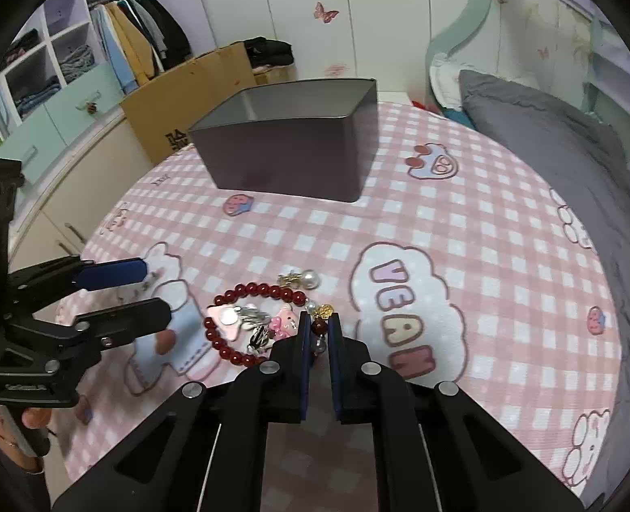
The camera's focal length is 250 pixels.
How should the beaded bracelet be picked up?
Grip it gently by the beads and lift slowly so the string and charms aren't strained.
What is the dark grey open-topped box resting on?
A table with a checked cloth
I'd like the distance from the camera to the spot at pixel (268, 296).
about 14.4 centimetres
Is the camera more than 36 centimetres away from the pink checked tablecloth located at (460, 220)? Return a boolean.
false
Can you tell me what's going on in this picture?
Black gripper jaws reach toward a red beaded bracelet with charms on a table covered in a pink and white checked cloth, with a dark grey box, a bed and hanging clothes around it.
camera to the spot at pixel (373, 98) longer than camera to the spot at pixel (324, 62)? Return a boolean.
false
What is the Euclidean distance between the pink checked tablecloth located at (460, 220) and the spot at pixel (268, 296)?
about 13.7 centimetres
